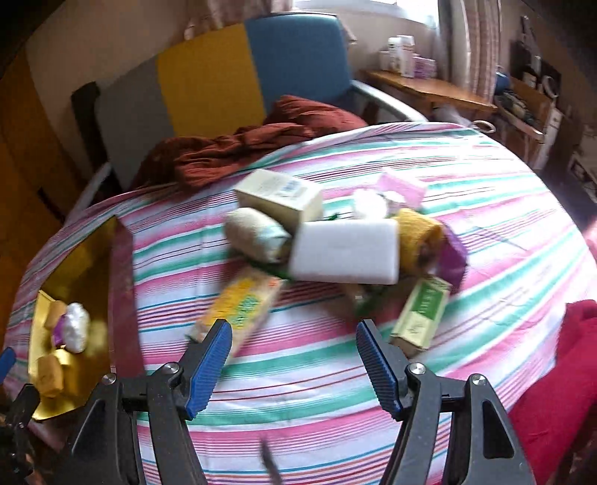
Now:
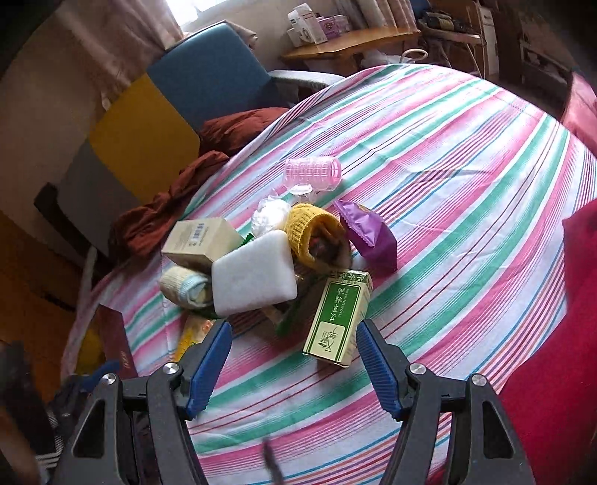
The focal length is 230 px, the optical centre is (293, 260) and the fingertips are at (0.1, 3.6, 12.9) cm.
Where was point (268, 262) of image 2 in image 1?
[378, 244]
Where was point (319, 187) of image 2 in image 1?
[409, 202]
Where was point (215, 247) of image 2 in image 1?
[309, 209]
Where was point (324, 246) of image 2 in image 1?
[427, 250]
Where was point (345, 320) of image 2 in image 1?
[431, 315]
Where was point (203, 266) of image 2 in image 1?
[285, 221]
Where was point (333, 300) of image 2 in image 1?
[422, 296]
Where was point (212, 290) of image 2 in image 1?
[294, 248]
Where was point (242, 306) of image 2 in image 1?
[332, 274]
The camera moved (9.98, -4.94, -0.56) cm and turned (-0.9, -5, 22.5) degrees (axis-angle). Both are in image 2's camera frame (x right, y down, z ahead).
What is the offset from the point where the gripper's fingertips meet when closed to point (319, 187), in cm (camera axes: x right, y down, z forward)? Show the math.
In image 1: (409, 202)
Lens distortion: too large to triangulate
Depth ~ 25.5 cm
Right of the camera ~ 3.0 cm
Down from the camera ~ -8.4 cm
From the fingertips = (right, down, depth) - fingertips = (3.0, -8.4, 25.5) - (0.1, 3.6, 12.9) = (2.9, -12.0, 12.6) cm
Between the fingers? no
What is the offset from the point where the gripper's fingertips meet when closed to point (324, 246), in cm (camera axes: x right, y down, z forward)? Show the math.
In image 1: (427, 250)
Lens distortion: too large to triangulate
Depth ~ 18.0 cm
Right of the camera = (x - centre x) * depth / focal length = (324 - 293) * 18.0 / 230 = 2.4 cm
Down from the camera = (y - centre y) * depth / focal length = (246 - 260) * 18.0 / 230 = -1.1 cm
From the fingertips = (right, down, depth) - fingertips = (2.4, -1.1, 18.0) - (0.1, 3.6, 12.9) = (2.3, -4.7, 5.1) cm
Between the fingers? no
